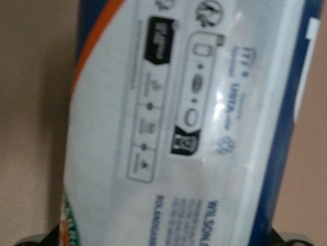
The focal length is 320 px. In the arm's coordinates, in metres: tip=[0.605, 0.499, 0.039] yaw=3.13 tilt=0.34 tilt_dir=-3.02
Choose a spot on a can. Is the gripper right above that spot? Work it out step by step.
Can: at (193, 98)
Where the gripper would land: (149, 181)
Offset right in the image ≈ -0.015 m (measured parallel to the ground, though from here the point appears right of the landing spot)
Offset up in the image ≈ 0.064 m
Image right, in the arm's axes = (cos(yaw), sin(yaw)) = (cos(3.13), sin(3.13)) = (-1.000, 0.012)
Image up, in the arm's axes = (-sin(yaw), cos(yaw)) = (-0.012, -1.000)
Move = offset right * image right + offset up * image up = -0.015 * (-1.000, 0.012) + 0.064 * (-0.012, -1.000) = (0.014, -0.064) m
New position = tip + move = (0.605, 0.499) + (0.014, -0.064) = (0.619, 0.435) m
Distance to move = sqrt(0.014^2 + (-0.064)^2) = 0.066 m
Lined up (within 0.02 m)? 0.066 >= 0.02, so no
